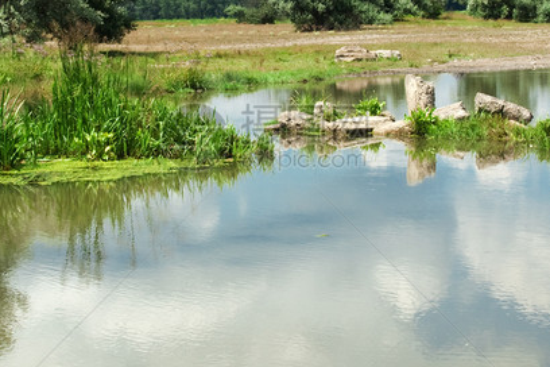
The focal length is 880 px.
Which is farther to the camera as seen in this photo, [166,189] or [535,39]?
[535,39]

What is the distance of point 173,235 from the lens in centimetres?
964

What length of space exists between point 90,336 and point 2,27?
2595cm

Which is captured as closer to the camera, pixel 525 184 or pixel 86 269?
pixel 86 269

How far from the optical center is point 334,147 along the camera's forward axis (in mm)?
15477

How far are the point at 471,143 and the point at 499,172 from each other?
96.8 inches

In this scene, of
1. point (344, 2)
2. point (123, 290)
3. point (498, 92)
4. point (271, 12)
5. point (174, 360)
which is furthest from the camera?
point (271, 12)

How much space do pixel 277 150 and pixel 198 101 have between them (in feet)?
26.7

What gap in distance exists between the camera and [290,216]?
1028 cm

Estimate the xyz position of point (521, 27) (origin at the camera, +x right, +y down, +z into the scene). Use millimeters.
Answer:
(15559, -9861, 55235)

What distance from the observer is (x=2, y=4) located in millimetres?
31183

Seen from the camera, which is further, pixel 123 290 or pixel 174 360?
pixel 123 290

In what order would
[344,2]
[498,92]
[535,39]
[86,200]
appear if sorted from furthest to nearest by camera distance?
[344,2], [535,39], [498,92], [86,200]

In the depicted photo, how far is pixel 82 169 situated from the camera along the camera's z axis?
12.9m

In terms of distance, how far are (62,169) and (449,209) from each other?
576cm

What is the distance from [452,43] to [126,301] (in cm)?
3617

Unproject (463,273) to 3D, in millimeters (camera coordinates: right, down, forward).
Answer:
(1703, 808, 8021)

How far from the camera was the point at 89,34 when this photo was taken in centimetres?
2265

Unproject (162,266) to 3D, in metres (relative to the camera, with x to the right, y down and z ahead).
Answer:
(-1.08, 0.79, 8.46)

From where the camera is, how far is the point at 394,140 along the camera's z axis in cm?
1605

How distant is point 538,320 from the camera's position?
683 centimetres

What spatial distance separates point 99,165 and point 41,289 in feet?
18.1

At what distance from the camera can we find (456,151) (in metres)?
14.8
